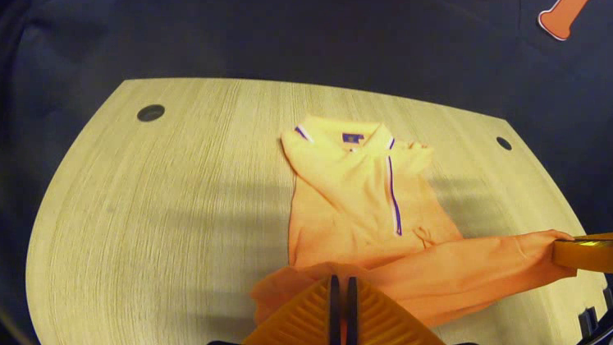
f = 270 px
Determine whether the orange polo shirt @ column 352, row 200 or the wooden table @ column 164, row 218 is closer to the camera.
The wooden table
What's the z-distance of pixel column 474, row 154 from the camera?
18.9 inches
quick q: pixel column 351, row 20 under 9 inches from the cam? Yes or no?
No
